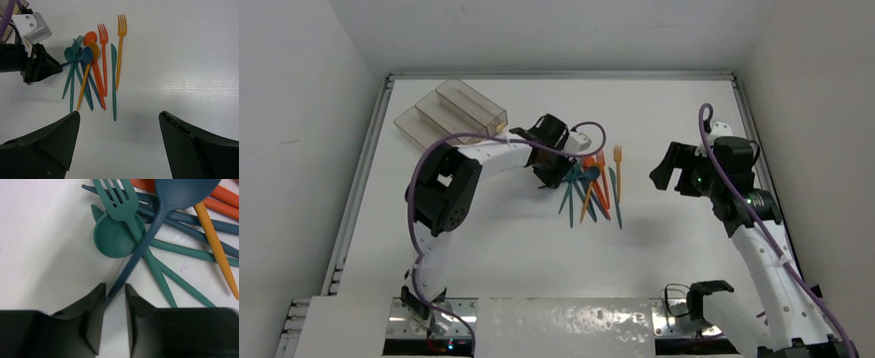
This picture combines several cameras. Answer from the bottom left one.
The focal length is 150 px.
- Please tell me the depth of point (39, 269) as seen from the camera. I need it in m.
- 0.140m
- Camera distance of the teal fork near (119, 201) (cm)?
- 10.2cm
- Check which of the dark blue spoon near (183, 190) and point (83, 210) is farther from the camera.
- point (83, 210)
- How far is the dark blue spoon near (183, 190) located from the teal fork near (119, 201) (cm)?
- 4.4cm
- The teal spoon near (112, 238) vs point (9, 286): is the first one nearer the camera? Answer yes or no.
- yes
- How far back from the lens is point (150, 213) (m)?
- 0.120m
